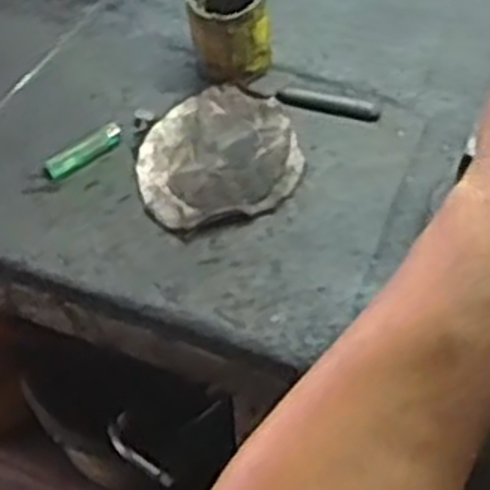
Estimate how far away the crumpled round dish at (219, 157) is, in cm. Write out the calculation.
Edge pixels: (136, 157), (305, 157)
Physical size ≈ 15.9 cm
Apparent size = 305 − 136 = 169 px
Focal length ≈ 990 px
Distance = focal length × physical size / apparent size = 990 × 15.9 / 169 = 93.1 cm
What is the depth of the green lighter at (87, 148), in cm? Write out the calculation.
Edge pixels: (44, 175), (122, 130)
Physical size ≈ 8.6 cm
Apparent size = √((122 − 44)² + (175 − 130)²) = 90 px
Distance = focal length × physical size / apparent size = 990 × 8.6 / 90 = 94.6 cm
